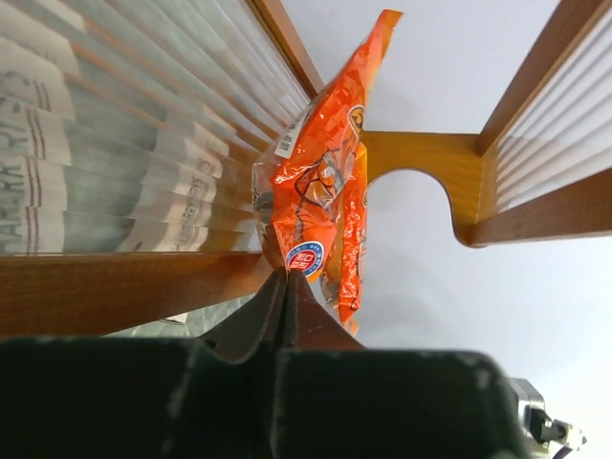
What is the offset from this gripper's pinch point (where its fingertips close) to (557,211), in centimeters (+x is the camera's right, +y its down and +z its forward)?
(10.9, -2.6, 0.1)

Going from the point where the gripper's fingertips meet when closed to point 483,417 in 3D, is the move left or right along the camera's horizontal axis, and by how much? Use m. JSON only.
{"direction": "right", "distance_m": 0.020}

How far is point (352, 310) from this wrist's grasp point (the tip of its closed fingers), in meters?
0.14

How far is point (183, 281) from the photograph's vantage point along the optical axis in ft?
0.40

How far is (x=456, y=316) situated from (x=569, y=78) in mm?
446

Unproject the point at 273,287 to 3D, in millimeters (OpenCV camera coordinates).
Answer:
(-10, 17, 118)

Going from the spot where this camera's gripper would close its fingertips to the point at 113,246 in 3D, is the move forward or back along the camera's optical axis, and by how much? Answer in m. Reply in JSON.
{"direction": "back", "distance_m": 0.044}

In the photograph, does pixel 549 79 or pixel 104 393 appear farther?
pixel 549 79

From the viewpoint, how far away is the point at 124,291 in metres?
0.10

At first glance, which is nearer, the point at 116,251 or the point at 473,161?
the point at 116,251

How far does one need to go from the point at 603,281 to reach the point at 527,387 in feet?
0.81

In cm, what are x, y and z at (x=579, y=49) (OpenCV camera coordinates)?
(11.9, -7.9, 16.0)

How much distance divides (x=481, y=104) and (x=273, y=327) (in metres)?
0.49

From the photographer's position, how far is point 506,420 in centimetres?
3.0

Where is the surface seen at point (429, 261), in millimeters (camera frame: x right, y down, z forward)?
(182, 43, 544)

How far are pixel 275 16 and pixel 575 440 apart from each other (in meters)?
0.38

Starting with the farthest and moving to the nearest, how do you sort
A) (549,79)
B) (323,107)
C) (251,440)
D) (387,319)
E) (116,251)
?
1. (387,319)
2. (549,79)
3. (323,107)
4. (116,251)
5. (251,440)

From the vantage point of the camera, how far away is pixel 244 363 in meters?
0.04

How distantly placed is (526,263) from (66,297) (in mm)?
556

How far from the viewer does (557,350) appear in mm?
524

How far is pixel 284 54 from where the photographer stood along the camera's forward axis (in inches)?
7.67

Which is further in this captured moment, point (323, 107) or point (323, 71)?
point (323, 71)

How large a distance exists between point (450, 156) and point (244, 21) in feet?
0.87

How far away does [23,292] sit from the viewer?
0.07 m

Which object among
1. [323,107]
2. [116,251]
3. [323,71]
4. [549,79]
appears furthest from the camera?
[323,71]

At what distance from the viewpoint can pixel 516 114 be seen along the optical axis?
247mm

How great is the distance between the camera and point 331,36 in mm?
505
